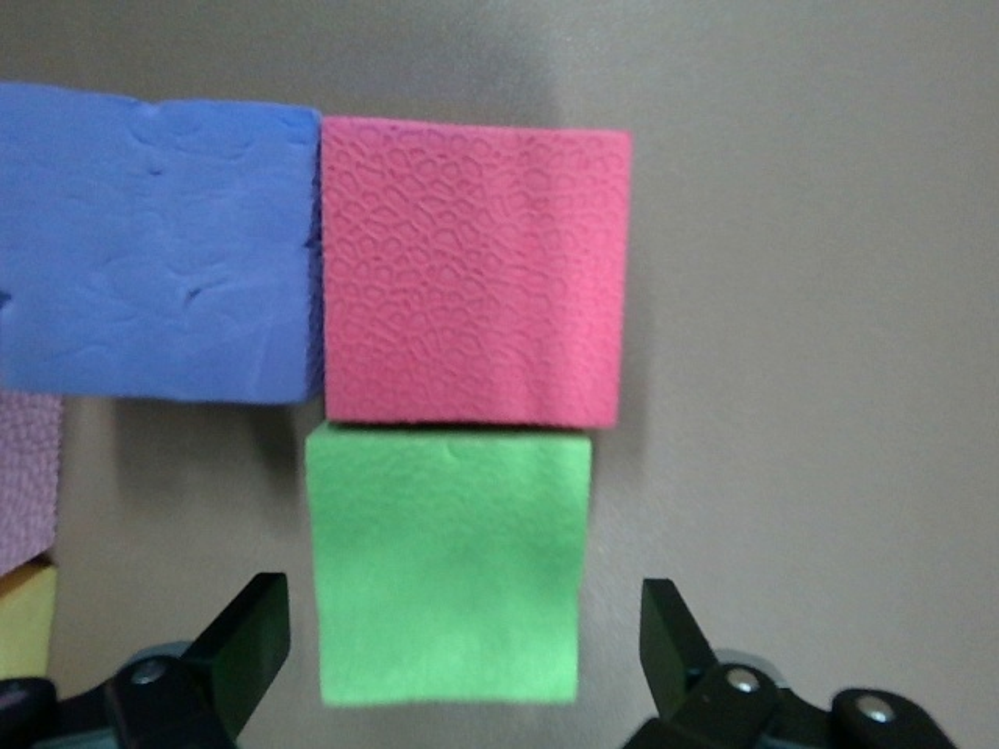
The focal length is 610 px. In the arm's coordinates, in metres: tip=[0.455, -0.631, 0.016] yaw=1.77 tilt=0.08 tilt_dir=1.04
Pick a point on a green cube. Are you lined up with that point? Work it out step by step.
Green cube: pixel (448, 567)
Where the gripper would land: (466, 609)
Gap right in the picture ≈ -0.004 m
Gap up in the picture ≈ 0.026 m
Picture right, in the arm's axes = (cos(yaw), sin(yaw)) = (cos(1.77), sin(1.77)) = (-0.198, 0.980)
Picture up, in the arm's axes = (-sin(yaw), cos(yaw)) = (-0.980, -0.198)
Move = gap right × picture right + gap up × picture up = -0.004 × (-0.198, 0.980) + 0.026 × (-0.980, -0.198) = (-0.025, -0.009) m
Target = tip + move = (0.455, -0.631) + (-0.025, -0.009) = (0.430, -0.640) m
Distance to move = √((-0.025)² + (-0.009)²) = 0.027 m
Lined up (within 0.02 m)? 0.027 ≥ 0.02, so no
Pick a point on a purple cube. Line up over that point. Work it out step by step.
Purple cube: pixel (25, 475)
Where the gripper would land: (466, 609)
Gap right in the picture ≈ -0.120 m
Gap up in the picture ≈ 0.038 m
Picture right, in the arm's axes = (cos(yaw), sin(yaw)) = (cos(1.77), sin(1.77)) = (-0.198, 0.980)
Picture up, in the arm's axes = (-sin(yaw), cos(yaw)) = (-0.980, -0.198)
Move = gap right × picture right + gap up × picture up = -0.120 × (-0.198, 0.980) + 0.038 × (-0.980, -0.198) = (-0.013, -0.125) m
Target = tip + move = (0.455, -0.631) + (-0.013, -0.125) = (0.442, -0.756) m
Distance to move = √((-0.013)² + (-0.125)²) = 0.126 m
Lined up to begin with (within 0.02 m)? 0.126 ≥ 0.02, so no
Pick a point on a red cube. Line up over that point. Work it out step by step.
Red cube: pixel (476, 280)
Where the gripper would land: (466, 609)
Gap right in the picture ≈ 0.004 m
Gap up in the picture ≈ 0.088 m
Picture right, in the arm's axes = (cos(yaw), sin(yaw)) = (cos(1.77), sin(1.77)) = (-0.198, 0.980)
Picture up, in the arm's axes = (-sin(yaw), cos(yaw)) = (-0.980, -0.198)
Move = gap right × picture right + gap up × picture up = 0.004 × (-0.198, 0.980) + 0.088 × (-0.980, -0.198) = (-0.087, -0.014) m
Target = tip + move = (0.455, -0.631) + (-0.087, -0.014) = (0.368, -0.645) m
Distance to move = √((-0.087)² + (-0.014)²) = 0.088 m
Lined up to begin with (within 0.02 m)? 0.088 ≥ 0.02, so no
